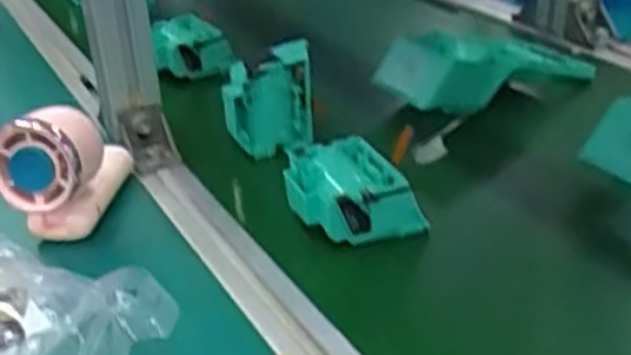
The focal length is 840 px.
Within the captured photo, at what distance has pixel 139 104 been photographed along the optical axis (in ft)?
2.10

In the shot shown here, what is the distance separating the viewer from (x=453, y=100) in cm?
68.2

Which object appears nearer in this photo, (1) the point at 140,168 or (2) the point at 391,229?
(2) the point at 391,229

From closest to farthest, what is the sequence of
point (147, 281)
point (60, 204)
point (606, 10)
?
1. point (147, 281)
2. point (60, 204)
3. point (606, 10)

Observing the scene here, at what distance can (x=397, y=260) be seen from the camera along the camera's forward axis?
0.54 m

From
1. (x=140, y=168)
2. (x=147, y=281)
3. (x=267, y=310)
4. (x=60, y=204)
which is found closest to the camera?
(x=147, y=281)

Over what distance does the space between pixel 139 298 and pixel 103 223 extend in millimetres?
143

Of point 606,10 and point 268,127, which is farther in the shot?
point 606,10

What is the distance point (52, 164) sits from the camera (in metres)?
0.50

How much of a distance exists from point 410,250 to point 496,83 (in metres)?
0.22

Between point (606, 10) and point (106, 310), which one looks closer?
point (106, 310)

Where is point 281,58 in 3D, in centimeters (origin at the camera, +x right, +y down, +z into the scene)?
(-2.5, -8.8, 62.9)

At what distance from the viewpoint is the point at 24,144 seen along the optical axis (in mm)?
494

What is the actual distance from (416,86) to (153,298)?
13.13 inches

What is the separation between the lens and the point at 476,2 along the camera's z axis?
97.5 cm

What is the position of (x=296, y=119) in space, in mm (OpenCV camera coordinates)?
(-15, -45, 660)

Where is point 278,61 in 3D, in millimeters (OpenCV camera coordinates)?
(-28, -85, 629)

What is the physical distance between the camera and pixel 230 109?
63.1 cm

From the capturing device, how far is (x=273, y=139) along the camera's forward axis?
661mm

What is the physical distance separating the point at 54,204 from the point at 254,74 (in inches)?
7.26

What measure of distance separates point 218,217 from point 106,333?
14.4 cm

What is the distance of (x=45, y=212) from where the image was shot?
1.697ft

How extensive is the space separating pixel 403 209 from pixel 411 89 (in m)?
0.17
